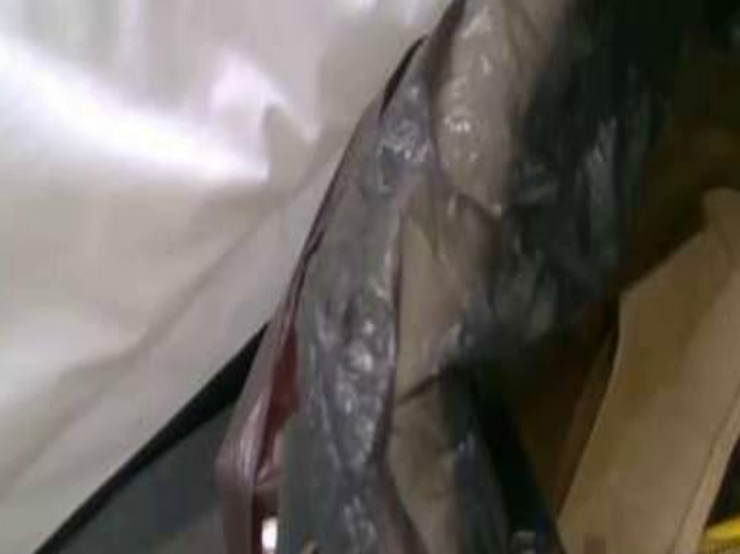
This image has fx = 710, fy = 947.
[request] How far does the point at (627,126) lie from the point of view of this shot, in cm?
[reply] Approx. 12.7 centimetres
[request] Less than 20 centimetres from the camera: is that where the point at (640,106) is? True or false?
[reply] True
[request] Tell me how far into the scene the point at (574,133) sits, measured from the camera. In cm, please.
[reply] Approx. 11.9 centimetres
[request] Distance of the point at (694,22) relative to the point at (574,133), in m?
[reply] Approx. 0.039 metres
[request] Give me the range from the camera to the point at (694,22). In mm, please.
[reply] Approx. 140 millimetres
